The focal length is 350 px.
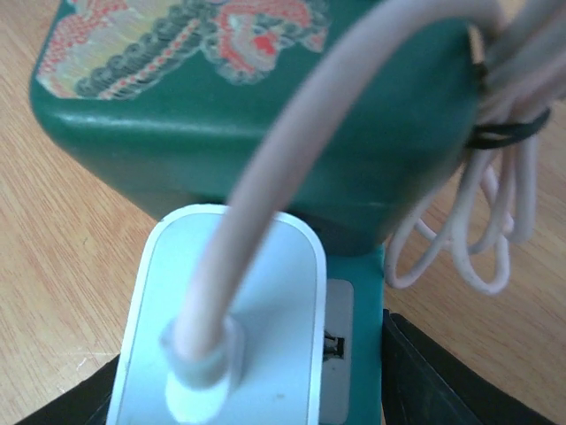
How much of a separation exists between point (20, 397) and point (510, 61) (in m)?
0.170

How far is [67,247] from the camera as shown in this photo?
13.8 cm

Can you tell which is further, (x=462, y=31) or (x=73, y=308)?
(x=73, y=308)

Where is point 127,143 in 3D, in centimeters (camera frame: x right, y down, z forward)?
(-2.1, -0.9, 4.7)

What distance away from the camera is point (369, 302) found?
0.094 metres

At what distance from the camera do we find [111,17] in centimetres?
5.4

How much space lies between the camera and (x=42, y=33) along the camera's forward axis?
6.99 inches

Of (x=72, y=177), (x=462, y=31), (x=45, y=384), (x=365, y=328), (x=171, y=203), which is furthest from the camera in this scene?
(x=72, y=177)

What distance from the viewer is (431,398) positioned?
0.202 feet

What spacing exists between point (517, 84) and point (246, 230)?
0.044 m

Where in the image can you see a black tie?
(508,132)

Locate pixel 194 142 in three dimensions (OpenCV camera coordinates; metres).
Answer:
(-0.011, -0.009, 0.046)

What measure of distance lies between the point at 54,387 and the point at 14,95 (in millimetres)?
136

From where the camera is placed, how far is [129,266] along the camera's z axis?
0.132 metres

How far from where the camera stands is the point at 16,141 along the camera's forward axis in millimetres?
159

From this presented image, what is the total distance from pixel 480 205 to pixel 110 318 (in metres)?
0.139

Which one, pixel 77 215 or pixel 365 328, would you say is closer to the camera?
pixel 365 328

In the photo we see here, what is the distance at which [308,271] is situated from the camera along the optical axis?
61 mm
